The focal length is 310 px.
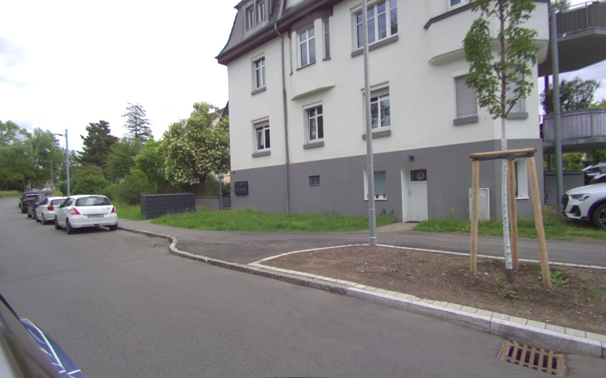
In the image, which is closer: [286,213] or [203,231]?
[203,231]

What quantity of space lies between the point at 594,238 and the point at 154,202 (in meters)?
17.4

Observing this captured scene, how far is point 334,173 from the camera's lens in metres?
13.4

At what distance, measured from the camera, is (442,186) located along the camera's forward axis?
10377 mm

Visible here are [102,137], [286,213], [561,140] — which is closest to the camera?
[561,140]

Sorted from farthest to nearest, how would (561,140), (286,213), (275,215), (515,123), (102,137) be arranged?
(102,137)
(286,213)
(275,215)
(561,140)
(515,123)

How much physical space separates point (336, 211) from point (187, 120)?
1289cm

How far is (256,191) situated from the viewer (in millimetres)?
17141

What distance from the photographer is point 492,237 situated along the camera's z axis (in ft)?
23.7

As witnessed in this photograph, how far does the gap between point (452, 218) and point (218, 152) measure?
15221 millimetres

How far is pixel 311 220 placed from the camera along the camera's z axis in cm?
1185

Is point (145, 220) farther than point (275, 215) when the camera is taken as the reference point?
Yes

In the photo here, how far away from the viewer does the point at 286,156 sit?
15.4 meters

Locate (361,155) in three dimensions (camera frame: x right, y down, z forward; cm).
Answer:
(249, -126, 1246)

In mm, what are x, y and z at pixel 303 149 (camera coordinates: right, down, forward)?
(253, -1733, 14716)

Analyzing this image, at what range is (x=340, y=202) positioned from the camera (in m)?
13.2

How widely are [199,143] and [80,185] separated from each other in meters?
24.3

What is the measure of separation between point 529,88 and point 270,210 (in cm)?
1321

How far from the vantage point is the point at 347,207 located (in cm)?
1302

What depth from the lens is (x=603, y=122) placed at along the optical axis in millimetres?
9738

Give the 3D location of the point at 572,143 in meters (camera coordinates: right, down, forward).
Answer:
(9.30, -1.48, 10.67)

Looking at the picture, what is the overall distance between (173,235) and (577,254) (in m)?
9.85

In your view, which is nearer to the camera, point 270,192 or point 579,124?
point 579,124
